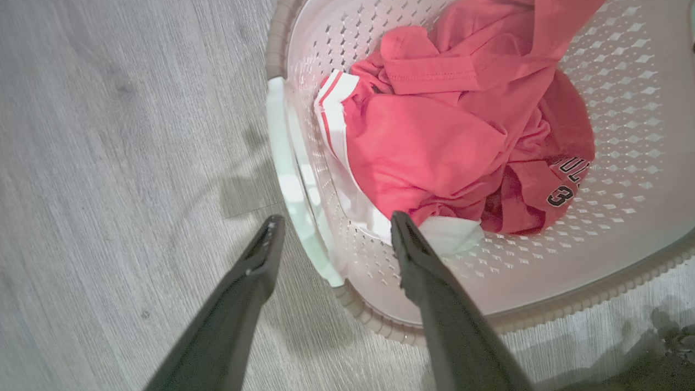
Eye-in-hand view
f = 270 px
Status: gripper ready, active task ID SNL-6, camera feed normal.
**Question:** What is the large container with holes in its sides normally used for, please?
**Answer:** It is normally used for holding or carrying laundry.

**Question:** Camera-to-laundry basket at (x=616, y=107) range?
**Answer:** The depth is 22.2 cm.

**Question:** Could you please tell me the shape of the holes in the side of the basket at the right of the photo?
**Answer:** The holes look diamond-shaped.

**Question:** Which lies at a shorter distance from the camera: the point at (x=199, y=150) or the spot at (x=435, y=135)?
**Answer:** The spot at (x=435, y=135) is closer to the camera.

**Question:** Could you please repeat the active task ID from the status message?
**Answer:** It is SNL-6.

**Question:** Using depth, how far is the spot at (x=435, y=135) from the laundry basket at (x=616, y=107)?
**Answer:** About 16.4 cm.

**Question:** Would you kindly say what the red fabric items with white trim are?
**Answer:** They are red clothes, and one has lettering and a number on it.

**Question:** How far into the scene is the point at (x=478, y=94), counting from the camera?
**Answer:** The depth is 22.7 cm.

